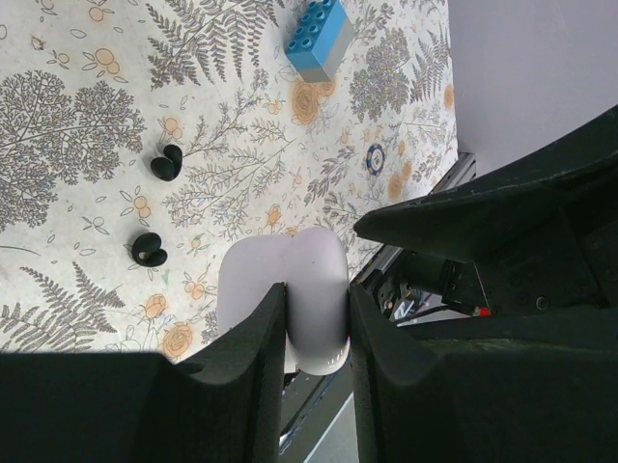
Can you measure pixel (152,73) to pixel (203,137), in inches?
2.3 inches
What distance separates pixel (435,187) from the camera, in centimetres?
72.2 centimetres
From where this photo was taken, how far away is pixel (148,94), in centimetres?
29.2 centimetres
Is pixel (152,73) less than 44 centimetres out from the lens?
yes
